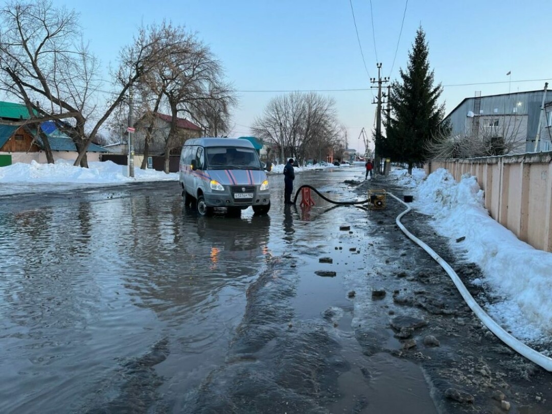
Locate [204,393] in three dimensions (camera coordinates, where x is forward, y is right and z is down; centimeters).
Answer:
(315, -54, 141)

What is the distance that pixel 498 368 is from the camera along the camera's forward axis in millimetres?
3584

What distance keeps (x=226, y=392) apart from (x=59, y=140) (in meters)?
48.5

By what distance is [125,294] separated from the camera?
18.0 feet

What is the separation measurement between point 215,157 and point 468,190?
752cm

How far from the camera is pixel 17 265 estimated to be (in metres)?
6.83

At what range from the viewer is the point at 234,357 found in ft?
12.4

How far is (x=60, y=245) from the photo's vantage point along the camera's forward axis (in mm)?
8453

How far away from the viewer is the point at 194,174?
1373cm

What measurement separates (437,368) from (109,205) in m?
14.6

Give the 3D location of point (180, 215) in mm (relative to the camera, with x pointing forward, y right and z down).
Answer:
(13305, -3064, 286)

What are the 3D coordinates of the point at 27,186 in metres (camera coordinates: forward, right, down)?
(24.41, -14.58, -1.18)

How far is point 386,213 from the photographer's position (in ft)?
47.0

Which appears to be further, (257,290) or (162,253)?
(162,253)

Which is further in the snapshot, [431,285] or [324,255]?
[324,255]

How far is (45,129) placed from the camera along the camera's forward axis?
40000 millimetres

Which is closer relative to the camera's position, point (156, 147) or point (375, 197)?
point (375, 197)

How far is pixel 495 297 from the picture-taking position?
16.9ft

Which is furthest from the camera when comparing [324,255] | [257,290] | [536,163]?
[324,255]

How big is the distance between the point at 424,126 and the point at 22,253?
30.6 metres

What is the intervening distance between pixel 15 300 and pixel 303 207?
1208 centimetres

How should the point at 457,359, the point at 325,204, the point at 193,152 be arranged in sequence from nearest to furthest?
1. the point at 457,359
2. the point at 193,152
3. the point at 325,204

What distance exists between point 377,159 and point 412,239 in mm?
41779
